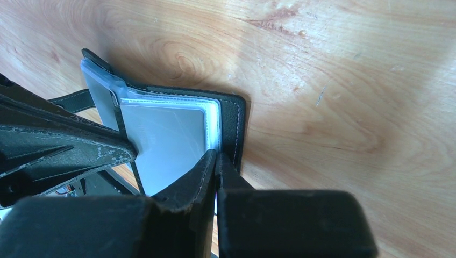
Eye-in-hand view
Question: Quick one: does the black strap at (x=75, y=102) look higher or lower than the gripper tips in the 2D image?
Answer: higher

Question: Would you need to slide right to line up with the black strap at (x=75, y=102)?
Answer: no

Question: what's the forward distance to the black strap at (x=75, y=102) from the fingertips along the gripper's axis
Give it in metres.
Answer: about 0.06 m

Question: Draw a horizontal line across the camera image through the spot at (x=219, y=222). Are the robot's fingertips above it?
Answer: yes

